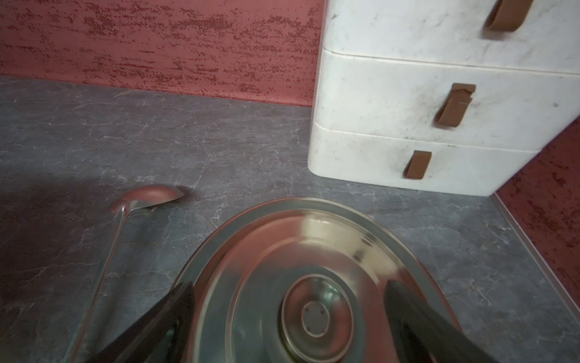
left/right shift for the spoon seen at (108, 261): 18.6 centimetres to the left
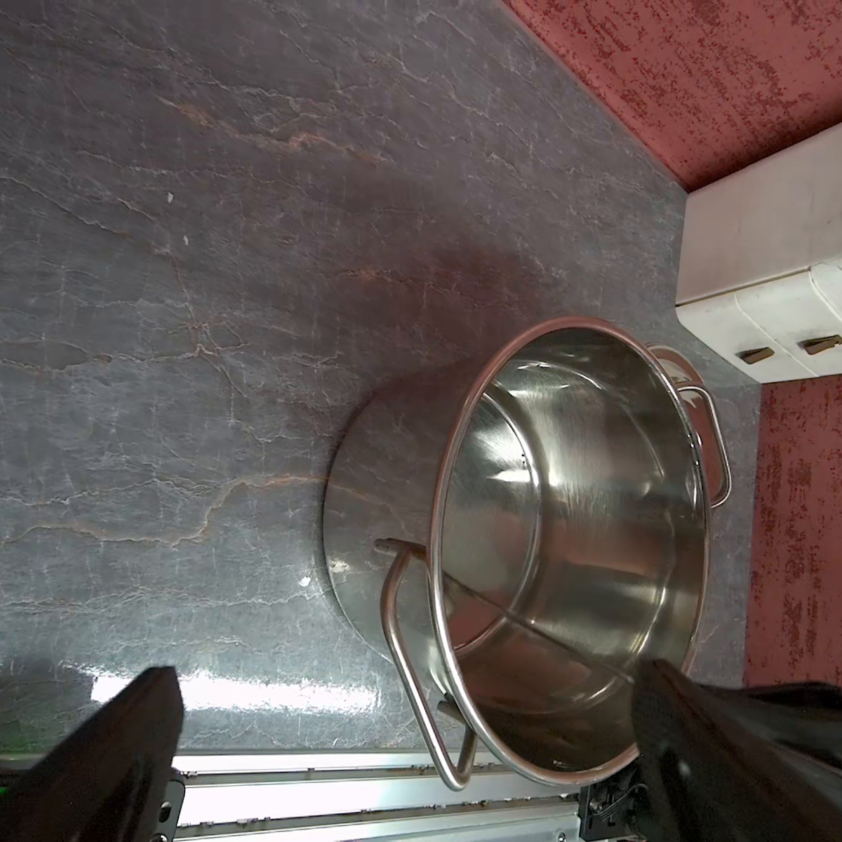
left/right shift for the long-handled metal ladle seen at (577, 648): 14.9 centimetres to the right
